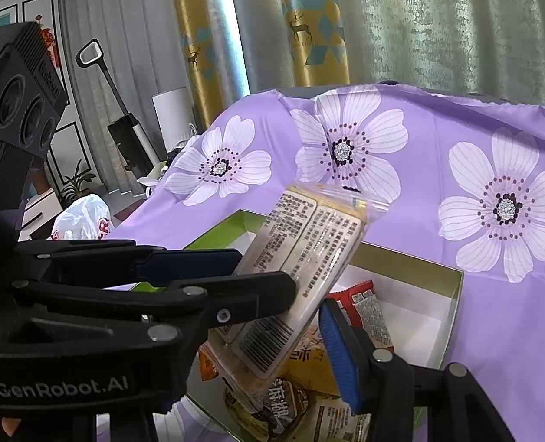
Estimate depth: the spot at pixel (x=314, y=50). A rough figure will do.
Approximately 0.75m
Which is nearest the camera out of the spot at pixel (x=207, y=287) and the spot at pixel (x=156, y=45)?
The spot at pixel (x=207, y=287)
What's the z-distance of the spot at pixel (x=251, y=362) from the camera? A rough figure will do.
Approximately 0.11m
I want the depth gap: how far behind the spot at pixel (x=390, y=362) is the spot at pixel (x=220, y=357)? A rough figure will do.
Approximately 0.05m
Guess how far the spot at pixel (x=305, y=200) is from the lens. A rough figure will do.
Approximately 0.13m
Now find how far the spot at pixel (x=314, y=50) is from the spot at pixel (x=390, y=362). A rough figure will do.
Approximately 0.92m
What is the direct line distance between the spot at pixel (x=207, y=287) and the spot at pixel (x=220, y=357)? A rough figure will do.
Approximately 0.05m
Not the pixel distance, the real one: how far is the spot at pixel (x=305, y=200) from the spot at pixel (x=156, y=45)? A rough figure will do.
Approximately 1.44m
